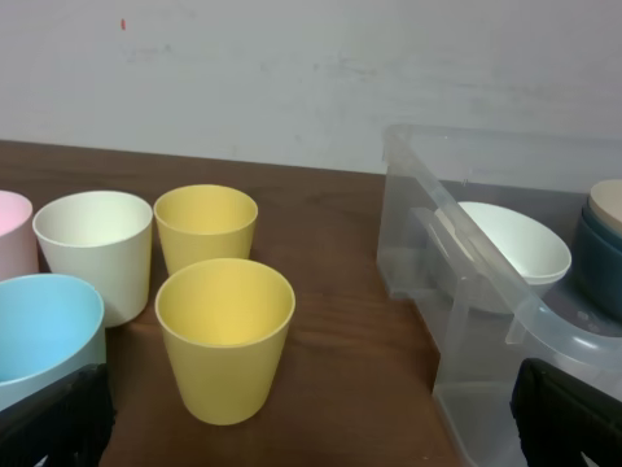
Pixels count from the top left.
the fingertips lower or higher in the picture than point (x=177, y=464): higher
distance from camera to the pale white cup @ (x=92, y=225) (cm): 32.5
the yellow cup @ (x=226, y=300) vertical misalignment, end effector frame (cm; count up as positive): -8.6
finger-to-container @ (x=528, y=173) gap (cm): 38.5
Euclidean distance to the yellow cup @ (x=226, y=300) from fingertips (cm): 18.4
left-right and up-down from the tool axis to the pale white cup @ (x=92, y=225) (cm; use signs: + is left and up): [16.4, -6.4]
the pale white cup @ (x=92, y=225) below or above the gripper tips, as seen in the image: above
